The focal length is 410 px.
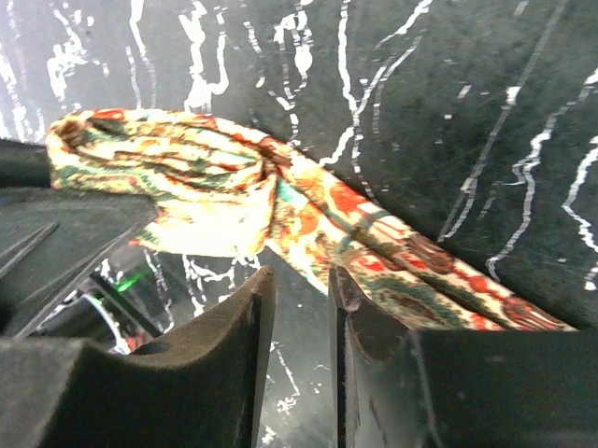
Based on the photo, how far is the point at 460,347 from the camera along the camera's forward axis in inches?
1.28

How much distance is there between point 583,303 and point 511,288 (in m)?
0.020

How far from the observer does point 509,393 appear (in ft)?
0.098

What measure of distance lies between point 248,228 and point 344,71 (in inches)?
2.86

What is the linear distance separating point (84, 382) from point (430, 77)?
11.0 centimetres

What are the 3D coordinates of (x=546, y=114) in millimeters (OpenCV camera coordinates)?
(62, -28, 98)

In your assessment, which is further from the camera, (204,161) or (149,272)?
(149,272)

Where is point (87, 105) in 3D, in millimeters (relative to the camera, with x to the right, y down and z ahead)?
(-131, -74, 258)

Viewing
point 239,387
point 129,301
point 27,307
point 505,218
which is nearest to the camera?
point 239,387

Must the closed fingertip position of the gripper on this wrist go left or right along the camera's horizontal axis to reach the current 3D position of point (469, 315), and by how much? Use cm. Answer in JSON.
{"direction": "right", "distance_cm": 5.6}

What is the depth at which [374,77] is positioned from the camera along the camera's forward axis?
0.409ft

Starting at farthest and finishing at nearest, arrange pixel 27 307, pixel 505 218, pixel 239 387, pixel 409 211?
1. pixel 27 307
2. pixel 409 211
3. pixel 505 218
4. pixel 239 387

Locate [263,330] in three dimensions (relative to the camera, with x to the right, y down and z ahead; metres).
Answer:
(-0.011, 0.034, 0.131)

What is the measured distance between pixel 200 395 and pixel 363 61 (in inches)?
4.12

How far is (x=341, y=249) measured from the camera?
15.7 centimetres

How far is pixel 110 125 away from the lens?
15.0 cm

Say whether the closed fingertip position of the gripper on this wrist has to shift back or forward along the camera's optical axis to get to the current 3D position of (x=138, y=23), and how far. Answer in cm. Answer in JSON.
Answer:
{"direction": "forward", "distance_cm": 3.8}

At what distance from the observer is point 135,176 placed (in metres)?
0.151

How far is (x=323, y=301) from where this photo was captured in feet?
0.635

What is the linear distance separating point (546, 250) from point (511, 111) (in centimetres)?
4.2

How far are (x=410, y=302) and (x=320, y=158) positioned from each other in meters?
0.063

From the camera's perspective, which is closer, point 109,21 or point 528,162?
point 528,162

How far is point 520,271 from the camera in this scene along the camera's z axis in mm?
122

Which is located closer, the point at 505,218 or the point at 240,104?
the point at 505,218

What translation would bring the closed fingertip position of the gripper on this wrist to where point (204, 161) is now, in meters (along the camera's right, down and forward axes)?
(-0.036, -0.043, 0.007)

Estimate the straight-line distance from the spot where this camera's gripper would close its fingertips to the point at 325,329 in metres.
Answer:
0.067

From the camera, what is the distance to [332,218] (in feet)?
0.516
